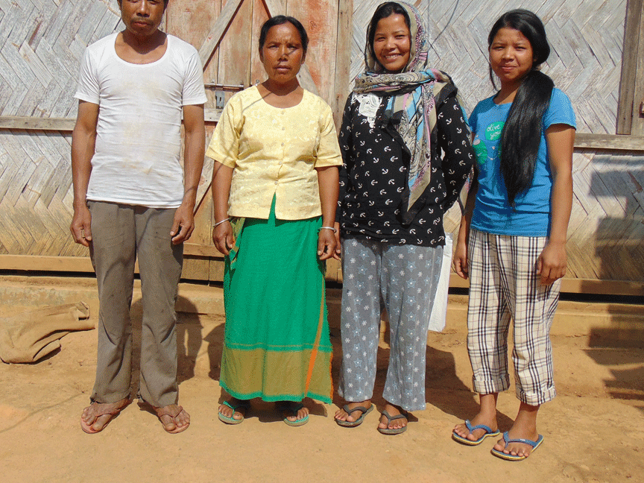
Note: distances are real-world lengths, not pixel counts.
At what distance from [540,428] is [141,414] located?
2.02 meters

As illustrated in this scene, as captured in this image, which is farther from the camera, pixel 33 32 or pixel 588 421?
pixel 33 32

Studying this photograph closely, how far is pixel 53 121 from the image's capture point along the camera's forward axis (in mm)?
4398

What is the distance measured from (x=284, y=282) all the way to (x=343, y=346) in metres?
0.45

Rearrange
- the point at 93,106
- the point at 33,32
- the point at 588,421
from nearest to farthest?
the point at 93,106
the point at 588,421
the point at 33,32

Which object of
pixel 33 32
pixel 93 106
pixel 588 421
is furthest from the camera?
pixel 33 32

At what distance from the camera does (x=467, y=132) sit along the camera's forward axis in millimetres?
2848

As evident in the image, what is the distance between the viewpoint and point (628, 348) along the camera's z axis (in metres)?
4.46

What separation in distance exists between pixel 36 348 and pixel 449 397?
8.17ft

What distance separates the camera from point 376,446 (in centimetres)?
294

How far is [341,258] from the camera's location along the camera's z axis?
3.34m

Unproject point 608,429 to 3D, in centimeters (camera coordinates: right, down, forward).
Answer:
(147, 97, 344)

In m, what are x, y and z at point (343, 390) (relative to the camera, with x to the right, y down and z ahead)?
(0.10, 0.73, 3.13)

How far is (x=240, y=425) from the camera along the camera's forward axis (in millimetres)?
3069

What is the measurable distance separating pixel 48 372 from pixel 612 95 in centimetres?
423

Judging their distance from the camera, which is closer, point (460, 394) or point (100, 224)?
point (100, 224)

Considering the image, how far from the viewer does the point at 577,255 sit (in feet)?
15.5

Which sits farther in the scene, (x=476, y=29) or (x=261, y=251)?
(x=476, y=29)

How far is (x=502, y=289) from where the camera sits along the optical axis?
9.66 ft

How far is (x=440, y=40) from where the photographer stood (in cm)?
448

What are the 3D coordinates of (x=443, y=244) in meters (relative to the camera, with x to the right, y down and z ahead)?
(0.56, 0.01, 2.97)

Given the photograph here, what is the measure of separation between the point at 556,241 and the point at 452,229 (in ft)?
6.59

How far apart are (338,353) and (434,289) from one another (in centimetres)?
139
